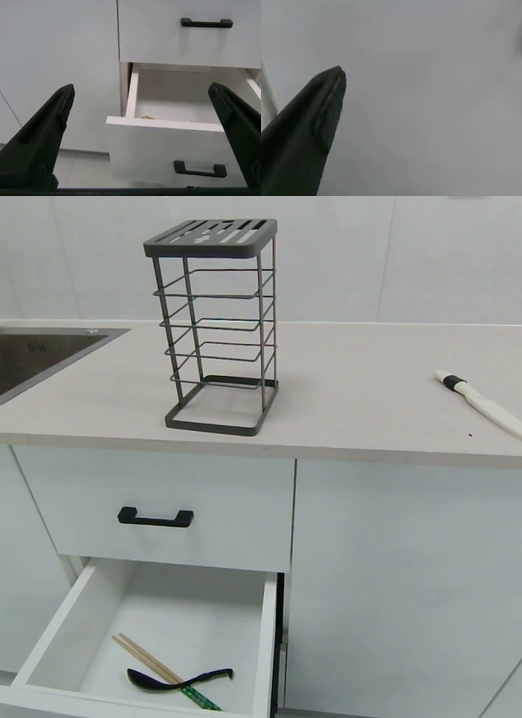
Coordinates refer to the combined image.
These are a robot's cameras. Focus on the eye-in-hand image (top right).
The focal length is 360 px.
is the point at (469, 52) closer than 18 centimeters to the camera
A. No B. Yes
A
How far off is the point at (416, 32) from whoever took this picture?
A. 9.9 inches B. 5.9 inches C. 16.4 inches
C
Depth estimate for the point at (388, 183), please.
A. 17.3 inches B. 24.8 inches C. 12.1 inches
B
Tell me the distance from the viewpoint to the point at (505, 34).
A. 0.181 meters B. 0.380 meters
B
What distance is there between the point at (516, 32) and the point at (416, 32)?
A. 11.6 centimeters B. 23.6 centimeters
A
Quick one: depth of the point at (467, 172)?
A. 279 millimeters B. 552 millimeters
B
